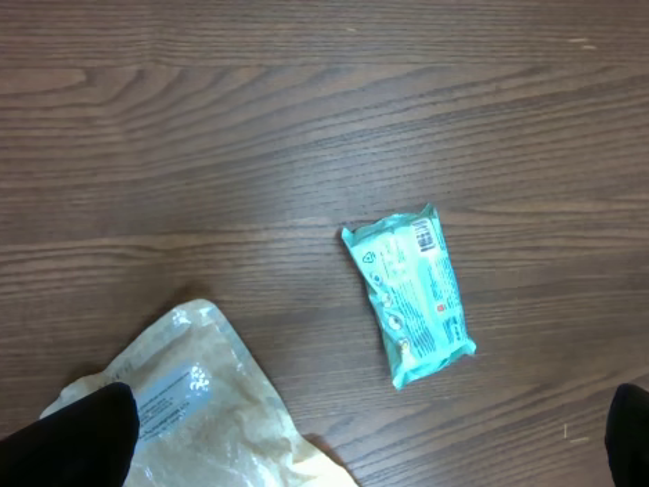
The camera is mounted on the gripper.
lateral gap to the teal packet: 3.5 centimetres to the right.
distance from camera to the teal packet: 35.0 centimetres.
